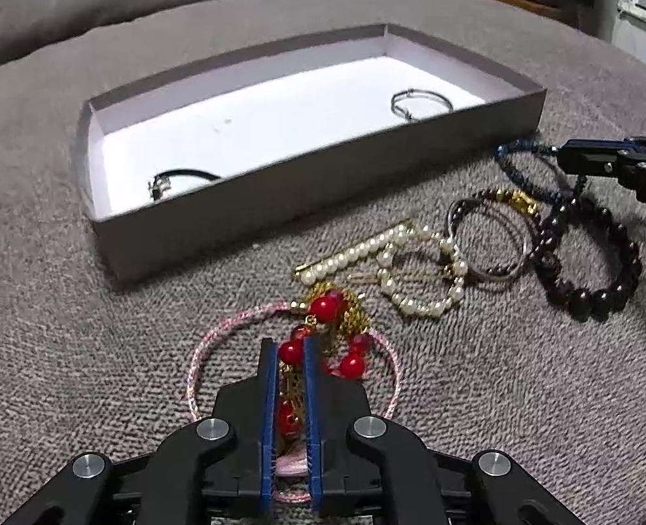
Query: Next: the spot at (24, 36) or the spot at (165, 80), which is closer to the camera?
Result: The spot at (165, 80)
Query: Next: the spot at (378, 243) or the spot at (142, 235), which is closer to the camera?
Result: The spot at (142, 235)
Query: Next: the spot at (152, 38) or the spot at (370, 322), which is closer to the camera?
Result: The spot at (370, 322)
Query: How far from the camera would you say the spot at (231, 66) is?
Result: 11.9 inches
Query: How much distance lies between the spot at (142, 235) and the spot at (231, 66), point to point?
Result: 8.5 inches
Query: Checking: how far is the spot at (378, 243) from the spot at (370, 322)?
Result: 1.5 inches
